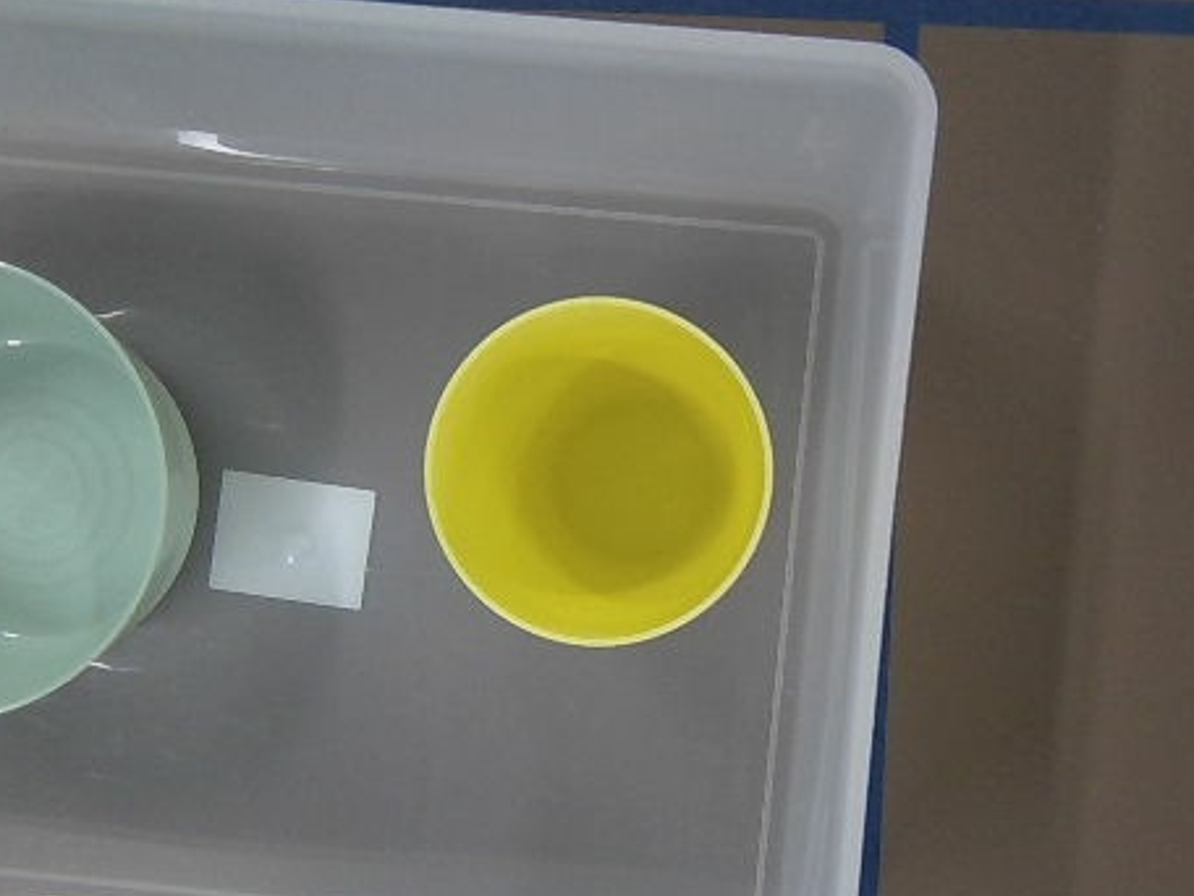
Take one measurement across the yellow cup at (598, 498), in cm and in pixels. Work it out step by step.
True span ≈ 7.8 cm
Opposite edges: (598, 297), (598, 645)
Apparent span = 645 - 297 = 348 px
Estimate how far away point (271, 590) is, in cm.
35.3
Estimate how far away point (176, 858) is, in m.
0.355
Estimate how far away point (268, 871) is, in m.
0.354
